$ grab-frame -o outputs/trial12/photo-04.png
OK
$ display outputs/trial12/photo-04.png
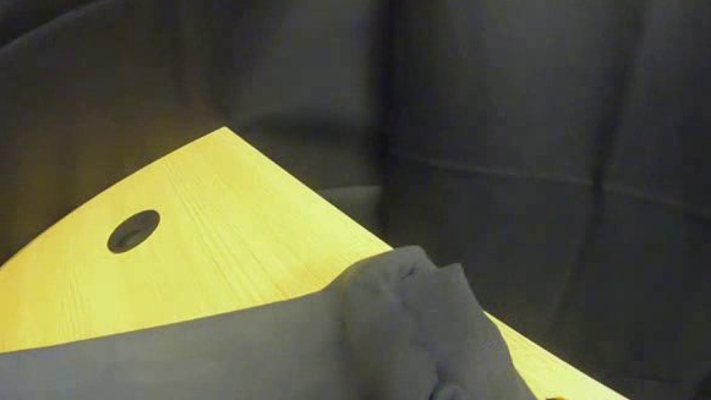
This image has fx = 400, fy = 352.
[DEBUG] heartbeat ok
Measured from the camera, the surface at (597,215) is 0.328 m away.
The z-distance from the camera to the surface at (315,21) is 0.367 m.
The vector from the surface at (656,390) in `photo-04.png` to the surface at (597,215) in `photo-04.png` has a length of 0.302 m.
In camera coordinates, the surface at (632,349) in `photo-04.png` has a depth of 0.344 m.
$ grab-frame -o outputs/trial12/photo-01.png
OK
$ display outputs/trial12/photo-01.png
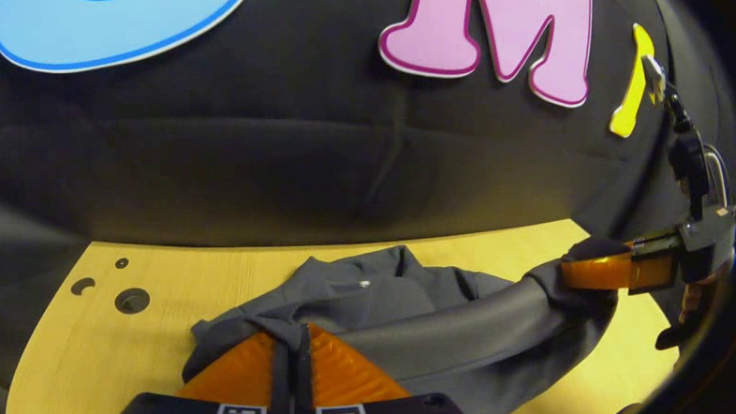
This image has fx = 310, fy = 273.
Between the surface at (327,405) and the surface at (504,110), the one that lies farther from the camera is the surface at (504,110).
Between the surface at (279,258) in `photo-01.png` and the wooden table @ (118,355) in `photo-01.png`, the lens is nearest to the wooden table @ (118,355) in `photo-01.png`.
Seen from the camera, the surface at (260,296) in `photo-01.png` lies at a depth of 0.372 m.
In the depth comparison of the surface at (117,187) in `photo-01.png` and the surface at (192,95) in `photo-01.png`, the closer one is the surface at (192,95) in `photo-01.png`.
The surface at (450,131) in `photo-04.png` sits 0.387 m from the camera.
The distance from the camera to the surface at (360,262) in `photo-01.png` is 0.463 m.
